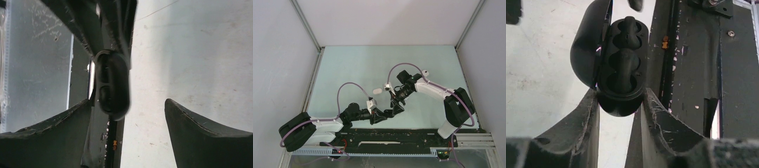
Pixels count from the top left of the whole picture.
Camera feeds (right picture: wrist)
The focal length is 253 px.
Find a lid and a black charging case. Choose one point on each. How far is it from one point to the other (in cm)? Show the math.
Lid: pixel (587, 46), depth ≈ 11.7 cm
Black charging case: pixel (621, 107), depth ≈ 11.9 cm
Difference across the image ≈ 3.2 cm
Depth difference = 11.9 - 11.7 = 0.2 cm
Straight-line distance = √(difference across the image² + depth difference²) = √(3.2² + 0.2²) = 3.2 cm
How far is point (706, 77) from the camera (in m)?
0.29
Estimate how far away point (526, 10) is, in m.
0.27
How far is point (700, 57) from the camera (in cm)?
30.9
